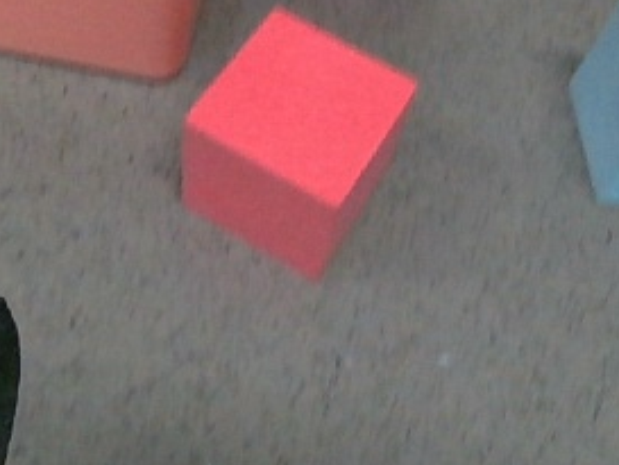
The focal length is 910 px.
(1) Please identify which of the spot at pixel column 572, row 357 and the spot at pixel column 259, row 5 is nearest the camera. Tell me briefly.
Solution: The spot at pixel column 572, row 357.
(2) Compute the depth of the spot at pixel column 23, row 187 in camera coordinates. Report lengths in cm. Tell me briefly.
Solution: Depth: 34.4 cm.
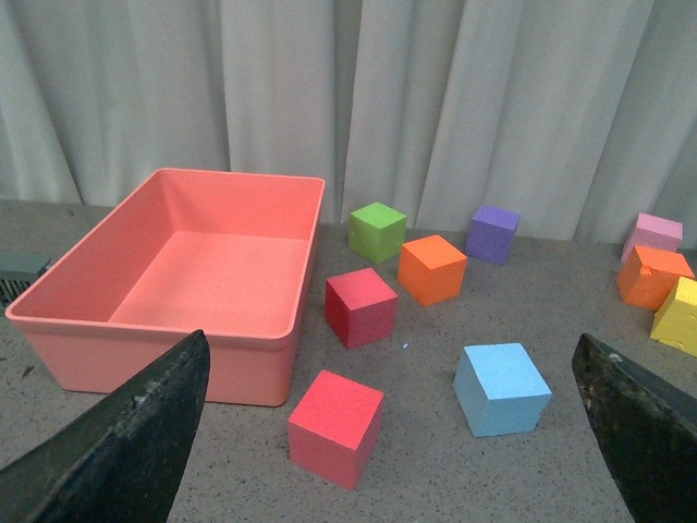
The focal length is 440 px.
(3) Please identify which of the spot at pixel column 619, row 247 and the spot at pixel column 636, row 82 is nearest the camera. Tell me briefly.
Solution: The spot at pixel column 636, row 82.
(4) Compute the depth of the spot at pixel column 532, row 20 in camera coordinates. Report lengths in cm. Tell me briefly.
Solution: Depth: 57.7 cm.
